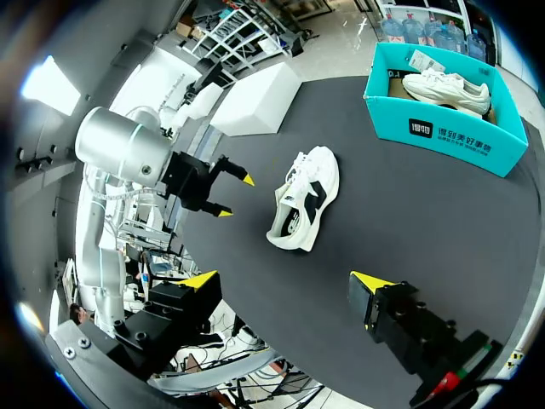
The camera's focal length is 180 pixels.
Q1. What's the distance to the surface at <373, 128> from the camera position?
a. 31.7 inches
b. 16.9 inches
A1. b

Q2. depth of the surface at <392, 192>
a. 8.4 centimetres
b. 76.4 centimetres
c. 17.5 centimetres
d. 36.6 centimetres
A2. d

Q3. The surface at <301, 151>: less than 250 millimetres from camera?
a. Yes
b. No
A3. b

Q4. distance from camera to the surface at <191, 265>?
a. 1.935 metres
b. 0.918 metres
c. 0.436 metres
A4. a

